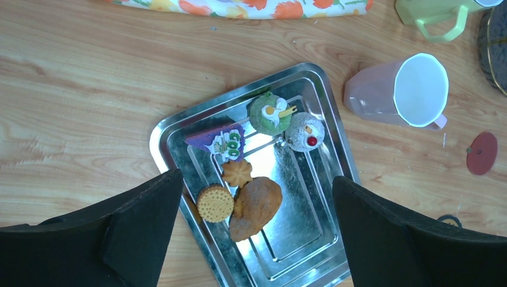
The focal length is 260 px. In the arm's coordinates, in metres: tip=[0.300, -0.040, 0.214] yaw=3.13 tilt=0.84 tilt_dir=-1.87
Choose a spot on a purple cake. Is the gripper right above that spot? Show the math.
Purple cake: pixel (218, 141)
Where the gripper would land: (216, 151)
Offset right in the picture ≈ 0.002 m
Offset up in the picture ≈ 0.011 m
Picture right, in the arm's axes = (cos(yaw), sin(yaw)) = (cos(3.13), sin(3.13)) = (-1.000, 0.012)
Picture up, in the arm's axes = (-sin(yaw), cos(yaw)) = (-0.012, -1.000)
Move = offset right * picture right + offset up * picture up = 0.002 * (-1.000, 0.012) + 0.011 * (-0.012, -1.000) = (-0.002, -0.011) m
New position = tip + move = (0.300, -0.040) + (-0.002, -0.011) = (0.298, -0.051) m
Length of the move = sqrt((-0.002)^2 + (-0.011)^2) = 0.011 m
Lined up (within 0.02 m)? 0.011 < 0.02, so yes
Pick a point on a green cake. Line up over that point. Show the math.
Green cake: pixel (269, 114)
Where the gripper would land: (216, 151)
Offset right in the picture ≈ 0.065 m
Offset up in the picture ≈ 0.045 m
Picture right, in the arm's axes = (cos(yaw), sin(yaw)) = (cos(3.13), sin(3.13)) = (-1.000, 0.012)
Picture up, in the arm's axes = (-sin(yaw), cos(yaw)) = (-0.012, -1.000)
Move = offset right * picture right + offset up * picture up = 0.065 * (-1.000, 0.012) + 0.045 * (-0.012, -1.000) = (-0.066, -0.044) m
New position = tip + move = (0.300, -0.040) + (-0.066, -0.044) = (0.234, -0.084) m
Length of the move = sqrt((-0.066)^2 + (-0.044)^2) = 0.079 m
Lined up before the move (within 0.02 m)? 0.079 >= 0.02, so no
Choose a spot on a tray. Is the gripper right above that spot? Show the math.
Tray: pixel (287, 222)
Where the gripper would land: (216, 151)
Offset right in the picture ≈ 0.112 m
Offset up in the picture ≈ -0.114 m
Picture right, in the arm's axes = (cos(yaw), sin(yaw)) = (cos(3.13), sin(3.13)) = (-1.000, 0.012)
Picture up, in the arm's axes = (-sin(yaw), cos(yaw)) = (-0.012, -1.000)
Move = offset right * picture right + offset up * picture up = 0.112 * (-1.000, 0.012) + (-0.114) * (-0.012, -1.000) = (-0.111, 0.115) m
New position = tip + move = (0.300, -0.040) + (-0.111, 0.115) = (0.189, 0.075) m
Length of the move = sqrt((-0.111)^2 + 0.115^2) = 0.160 m
Lined up (within 0.02 m)? 0.160 >= 0.02, so no
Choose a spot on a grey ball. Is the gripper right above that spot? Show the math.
Grey ball: pixel (305, 131)
Where the gripper would land: (216, 151)
Offset right in the picture ≈ 0.117 m
Offset up in the picture ≈ 0.023 m
Picture right, in the arm's axes = (cos(yaw), sin(yaw)) = (cos(3.13), sin(3.13)) = (-1.000, 0.012)
Picture up, in the arm's axes = (-sin(yaw), cos(yaw)) = (-0.012, -1.000)
Move = offset right * picture right + offset up * picture up = 0.117 * (-1.000, 0.012) + 0.023 * (-0.012, -1.000) = (-0.117, -0.022) m
New position = tip + move = (0.300, -0.040) + (-0.117, -0.022) = (0.183, -0.062) m
Length of the move = sqrt((-0.117)^2 + (-0.022)^2) = 0.119 m
Lined up (within 0.02 m)? 0.119 >= 0.02, so no
